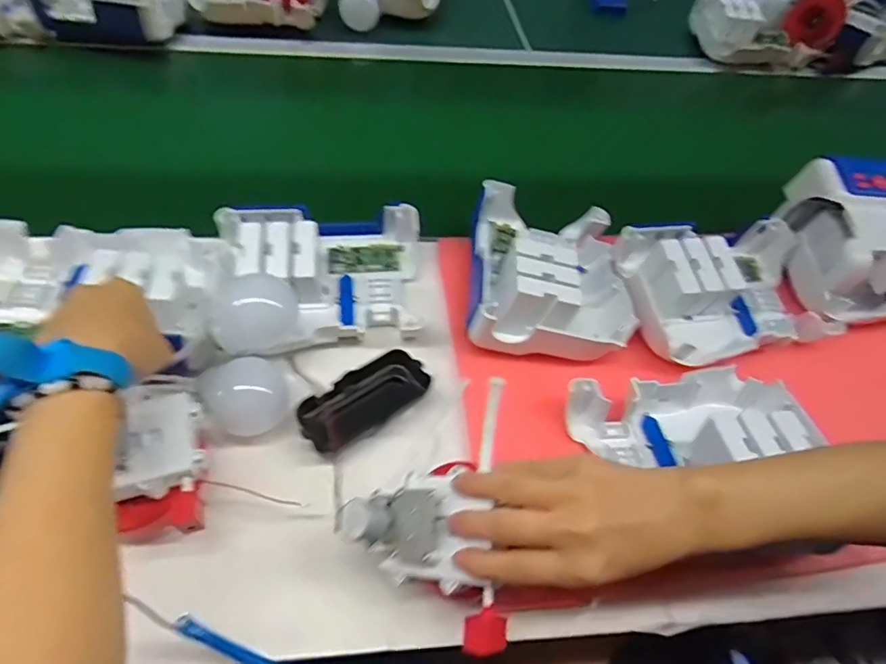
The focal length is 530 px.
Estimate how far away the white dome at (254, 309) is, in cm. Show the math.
Edges: (211, 313), (298, 313)
True span ≈ 7.1 cm
Span in pixels = 298 − 211 = 87 px
Depth = focal length × true span / span in pixels = 530 × 7.1 / 87 = 43.3 cm
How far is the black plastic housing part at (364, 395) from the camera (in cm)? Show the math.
Edges: (303, 436), (420, 362)
True span ≈ 11.4 cm
Span in pixels = √((420 − 303)² + (436 − 362)²) = 138 px
Depth = focal length × true span / span in pixels = 530 × 11.4 / 138 = 43.8 cm
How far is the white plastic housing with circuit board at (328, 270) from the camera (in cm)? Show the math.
Edges: (210, 325), (421, 325)
True span ≈ 19.5 cm
Span in pixels = 421 − 210 = 211 px
Depth = focal length × true span / span in pixels = 530 × 19.5 / 211 = 49.0 cm
